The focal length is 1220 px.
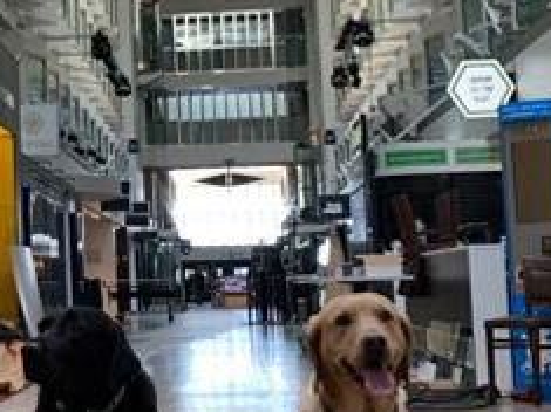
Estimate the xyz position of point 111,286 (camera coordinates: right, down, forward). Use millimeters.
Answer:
(-3731, 1835, 27764)

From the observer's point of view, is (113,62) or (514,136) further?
(113,62)

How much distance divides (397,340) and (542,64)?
1488cm

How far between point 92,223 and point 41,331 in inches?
1262

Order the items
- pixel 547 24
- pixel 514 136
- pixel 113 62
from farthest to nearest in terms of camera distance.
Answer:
1. pixel 113 62
2. pixel 547 24
3. pixel 514 136

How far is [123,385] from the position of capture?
260 centimetres

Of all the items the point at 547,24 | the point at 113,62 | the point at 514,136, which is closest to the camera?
the point at 514,136

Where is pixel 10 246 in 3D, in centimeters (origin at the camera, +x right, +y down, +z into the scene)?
(-363, 55, 1657)

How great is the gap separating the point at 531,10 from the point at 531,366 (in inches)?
344

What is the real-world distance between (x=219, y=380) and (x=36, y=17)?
1422 cm

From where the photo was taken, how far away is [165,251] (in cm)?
4807

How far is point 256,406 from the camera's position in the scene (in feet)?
29.2

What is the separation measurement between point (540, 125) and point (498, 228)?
307cm

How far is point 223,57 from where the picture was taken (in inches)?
1994

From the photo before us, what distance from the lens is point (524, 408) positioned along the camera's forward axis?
8.81 meters

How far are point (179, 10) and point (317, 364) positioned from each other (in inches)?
1993

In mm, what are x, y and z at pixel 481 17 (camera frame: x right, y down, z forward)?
(2842, -2722, 19272)

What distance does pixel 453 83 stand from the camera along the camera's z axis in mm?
16769

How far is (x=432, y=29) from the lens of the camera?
22.3 m

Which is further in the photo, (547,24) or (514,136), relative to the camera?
(547,24)

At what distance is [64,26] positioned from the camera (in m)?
26.3

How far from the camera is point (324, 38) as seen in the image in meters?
39.3
